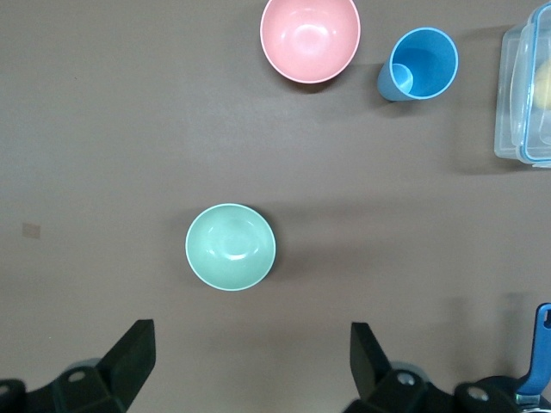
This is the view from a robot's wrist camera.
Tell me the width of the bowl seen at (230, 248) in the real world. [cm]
13.7 cm

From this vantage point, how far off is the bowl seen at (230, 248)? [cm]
54.6 cm

